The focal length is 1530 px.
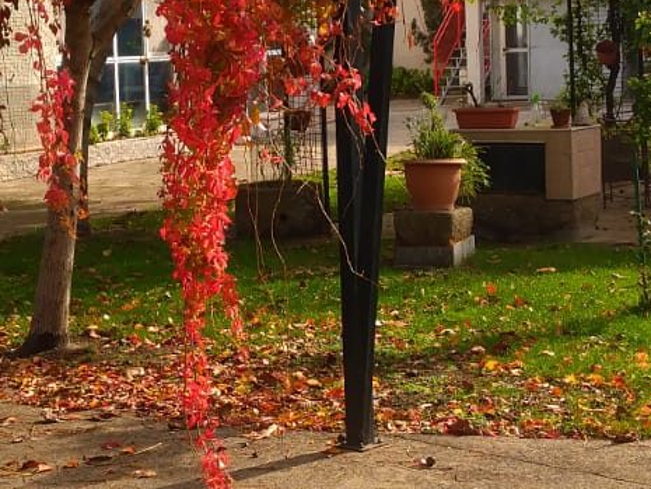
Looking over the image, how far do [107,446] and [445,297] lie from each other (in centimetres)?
377

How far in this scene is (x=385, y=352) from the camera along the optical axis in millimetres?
8598

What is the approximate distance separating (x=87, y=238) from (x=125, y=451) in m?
6.29

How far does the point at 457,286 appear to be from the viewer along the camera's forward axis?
1052 cm

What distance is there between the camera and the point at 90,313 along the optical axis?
9.98 m

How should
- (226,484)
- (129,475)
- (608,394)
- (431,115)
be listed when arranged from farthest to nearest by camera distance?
1. (431,115)
2. (608,394)
3. (129,475)
4. (226,484)

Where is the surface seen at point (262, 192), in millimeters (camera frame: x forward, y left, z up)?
(12766, 526, 431)

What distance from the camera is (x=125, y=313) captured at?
9921mm

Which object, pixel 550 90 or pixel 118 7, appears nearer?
pixel 118 7

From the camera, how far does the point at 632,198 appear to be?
14.9 meters

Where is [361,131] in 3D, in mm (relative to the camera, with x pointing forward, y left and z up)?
(5843, -137, 431)

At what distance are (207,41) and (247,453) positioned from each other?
2.58m

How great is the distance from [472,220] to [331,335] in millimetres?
3618

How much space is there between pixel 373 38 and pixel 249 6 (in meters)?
1.75

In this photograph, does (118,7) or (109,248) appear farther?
(109,248)

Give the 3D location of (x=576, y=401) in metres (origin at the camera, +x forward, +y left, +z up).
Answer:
(7.49, -1.19, -0.74)

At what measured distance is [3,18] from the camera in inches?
183

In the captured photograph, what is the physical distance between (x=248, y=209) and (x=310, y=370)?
4.39 m

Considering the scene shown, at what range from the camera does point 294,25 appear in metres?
5.15

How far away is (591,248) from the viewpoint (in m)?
11.9

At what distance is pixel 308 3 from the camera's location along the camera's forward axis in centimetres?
560

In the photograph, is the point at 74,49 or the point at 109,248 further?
the point at 109,248

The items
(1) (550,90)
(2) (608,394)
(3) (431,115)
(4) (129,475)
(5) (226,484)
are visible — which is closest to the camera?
(5) (226,484)
